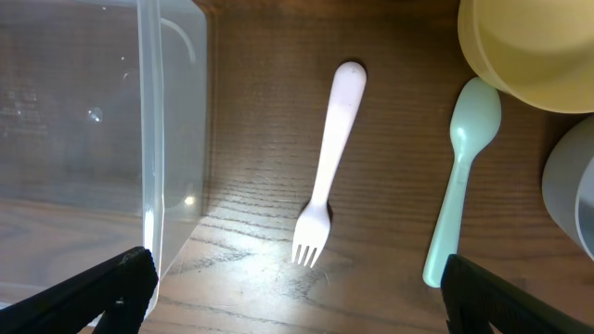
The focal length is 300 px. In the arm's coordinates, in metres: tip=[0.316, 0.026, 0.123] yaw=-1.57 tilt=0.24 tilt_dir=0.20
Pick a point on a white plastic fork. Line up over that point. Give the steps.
White plastic fork: pixel (312, 228)
Where the gripper would land: (303, 177)
Gap right in the picture ≈ 0.007 m
Gap up in the picture ≈ -0.038 m
Picture right, in the arm's axes = (cos(yaw), sin(yaw)) = (cos(-1.57), sin(-1.57)) = (0.001, -1.000)
Picture up, in the arm's axes = (-sin(yaw), cos(yaw)) = (1.000, 0.001)
Move = gap right × picture right + gap up × picture up = 0.007 × (0.001, -1.000) + (-0.038) × (1.000, 0.001) = (-0.038, -0.007) m
Target = tip + move = (0.316, 0.026) + (-0.038, -0.007) = (0.278, 0.019) m
Distance to move = √((-0.038)² + (-0.007)²) = 0.039 m
Lined up to begin with (within 0.02 m)? 0.039 ≥ 0.02, so no
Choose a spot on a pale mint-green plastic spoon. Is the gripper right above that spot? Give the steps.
Pale mint-green plastic spoon: pixel (475, 123)
Where the gripper would land: (303, 177)
Gap right in the picture ≈ 0.116 m
Gap up in the picture ≈ 0.042 m
Picture right, in the arm's axes = (cos(yaw), sin(yaw)) = (cos(-1.57), sin(-1.57)) = (0.001, -1.000)
Picture up, in the arm's axes = (-sin(yaw), cos(yaw)) = (1.000, 0.001)
Move = gap right × picture right + gap up × picture up = 0.116 × (0.001, -1.000) + 0.042 × (1.000, 0.001) = (0.042, -0.116) m
Target = tip + move = (0.316, 0.026) + (0.042, -0.116) = (0.358, -0.090) m
Distance to move = √(0.042² + (-0.116)²) = 0.123 m
Lined up (within 0.02 m)? 0.123 ≥ 0.02, so no
